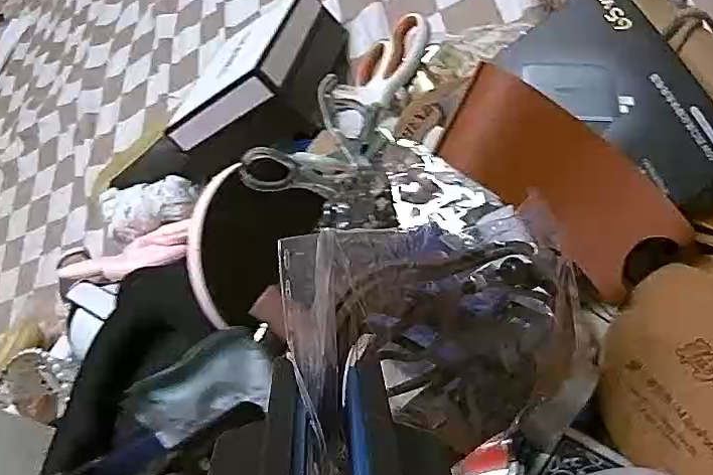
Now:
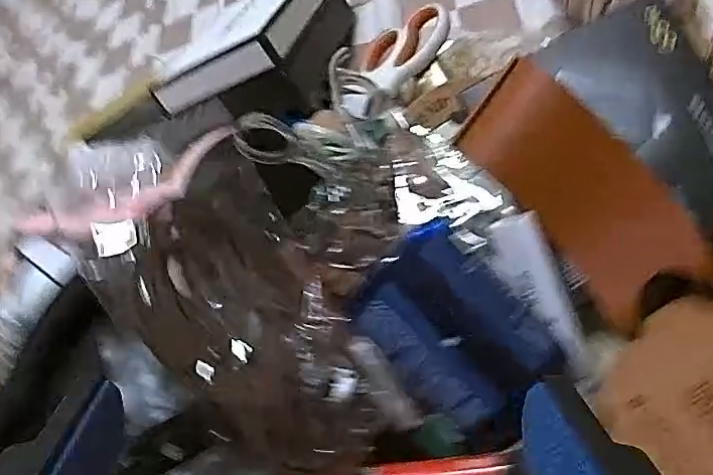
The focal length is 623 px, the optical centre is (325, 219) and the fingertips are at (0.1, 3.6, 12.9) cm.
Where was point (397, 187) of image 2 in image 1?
[393, 197]
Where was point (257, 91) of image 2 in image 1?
[261, 119]
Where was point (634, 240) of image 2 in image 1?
[610, 218]
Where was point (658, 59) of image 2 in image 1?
[616, 41]
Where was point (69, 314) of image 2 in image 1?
[120, 350]
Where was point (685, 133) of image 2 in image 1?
[650, 107]
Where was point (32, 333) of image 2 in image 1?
[83, 368]
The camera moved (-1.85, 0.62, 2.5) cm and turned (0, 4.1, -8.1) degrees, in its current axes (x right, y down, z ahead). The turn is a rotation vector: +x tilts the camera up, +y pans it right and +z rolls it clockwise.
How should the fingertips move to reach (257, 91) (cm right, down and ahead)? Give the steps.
Same point in image 1: (261, 119)
Lens distortion: small
Corrected for the turn = (261, 119) rotated by (0, -4.1, 8.1) degrees = (231, 107)
Shift in x = 231 - 257 = -26 px
Pixels from centre = 231 - 325 = -94 px
Depth = (focal length · move right - pixels from centre · move ahead) / shift = (623 · (-1.85) - (-94) · 2.5) / (-26) = (-1152.55 - (-235)) / (-26) = -917.55 / (-26) = 35.3 cm
Right of the camera ≈ -4.0 cm
Down from the camera ≈ -7.4 cm
Offset = (right, down, depth) - fingertips = (-4.0, -7.4, 35.3) - (0.1, 3.6, 12.9) = (-4.1, -11.0, 22.4) cm
Between the fingers? no
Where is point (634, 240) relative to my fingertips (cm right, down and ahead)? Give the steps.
Same point in image 1: (610, 218)
Lens distortion: too large to triangulate
Depth ≈ 20.5 cm
Right of the camera ≈ 11.1 cm
Down from the camera ≈ 0.8 cm
Offset = (right, down, depth) - fingertips = (11.1, 0.8, 20.5) - (0.1, 3.6, 12.9) = (11.0, -2.8, 7.6) cm
Between the fingers? no
